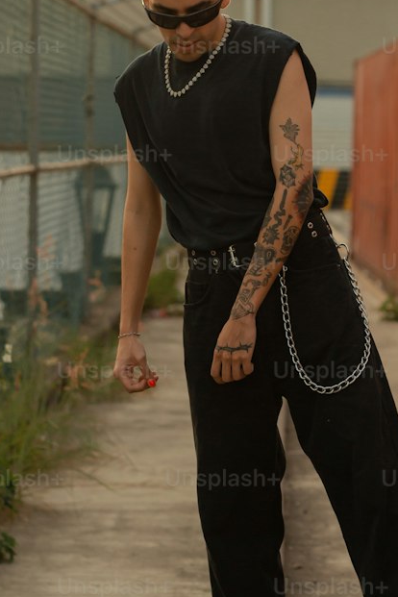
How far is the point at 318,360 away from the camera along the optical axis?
11.5 feet

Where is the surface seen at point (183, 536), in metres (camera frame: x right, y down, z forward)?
(-0.06, 0.96, 6.15)

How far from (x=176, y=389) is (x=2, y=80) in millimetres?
2268

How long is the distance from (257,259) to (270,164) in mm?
253

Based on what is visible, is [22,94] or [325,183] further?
[325,183]

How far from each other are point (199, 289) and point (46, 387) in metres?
4.03

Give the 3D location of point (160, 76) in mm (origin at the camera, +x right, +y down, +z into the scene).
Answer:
(-97, -547, 3659)

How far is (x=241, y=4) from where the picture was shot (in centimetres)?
2920

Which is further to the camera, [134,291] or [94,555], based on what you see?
[94,555]

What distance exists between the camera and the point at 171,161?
3602mm

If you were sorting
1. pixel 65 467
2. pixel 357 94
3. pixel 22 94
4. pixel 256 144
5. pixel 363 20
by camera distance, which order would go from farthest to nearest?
pixel 363 20
pixel 357 94
pixel 22 94
pixel 65 467
pixel 256 144

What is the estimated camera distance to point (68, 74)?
11.3 m

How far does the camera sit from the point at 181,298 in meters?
14.8

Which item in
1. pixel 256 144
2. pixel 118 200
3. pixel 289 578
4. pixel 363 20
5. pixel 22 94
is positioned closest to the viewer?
pixel 256 144

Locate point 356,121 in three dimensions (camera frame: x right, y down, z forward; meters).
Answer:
(2.36, -2.65, 22.20)

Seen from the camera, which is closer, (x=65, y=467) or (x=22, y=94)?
(x=65, y=467)

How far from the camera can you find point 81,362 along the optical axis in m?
8.63

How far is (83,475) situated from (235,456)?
3657mm

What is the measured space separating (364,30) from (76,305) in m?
19.6

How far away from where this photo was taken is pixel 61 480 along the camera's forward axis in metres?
7.17

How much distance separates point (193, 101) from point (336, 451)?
89cm

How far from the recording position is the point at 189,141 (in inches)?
139

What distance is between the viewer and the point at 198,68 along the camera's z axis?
11.7ft
